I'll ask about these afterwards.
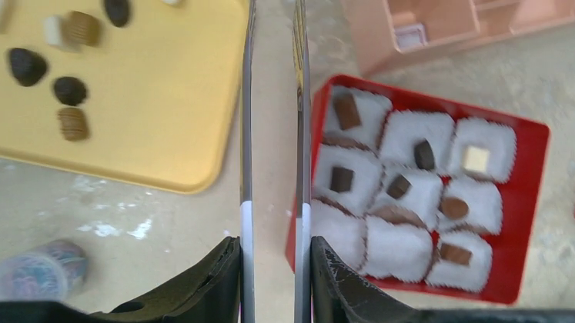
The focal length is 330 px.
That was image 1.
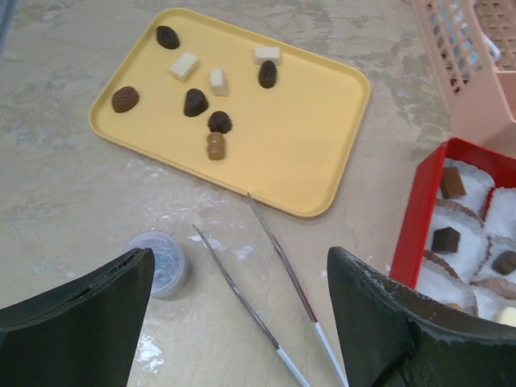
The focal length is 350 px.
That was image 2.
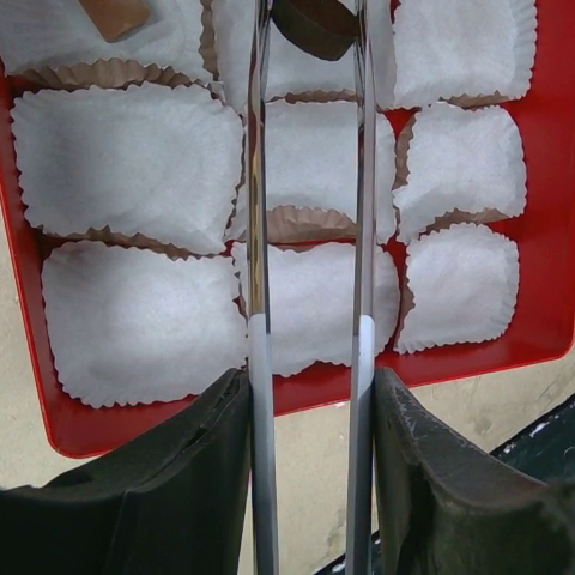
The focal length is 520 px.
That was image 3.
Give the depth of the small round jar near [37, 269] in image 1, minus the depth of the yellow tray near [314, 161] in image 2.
-12.7 cm
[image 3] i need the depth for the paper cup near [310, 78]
approximately 24.2 cm
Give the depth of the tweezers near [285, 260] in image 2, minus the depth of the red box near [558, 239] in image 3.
10.1 cm
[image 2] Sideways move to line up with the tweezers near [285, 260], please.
3.7 cm to the right
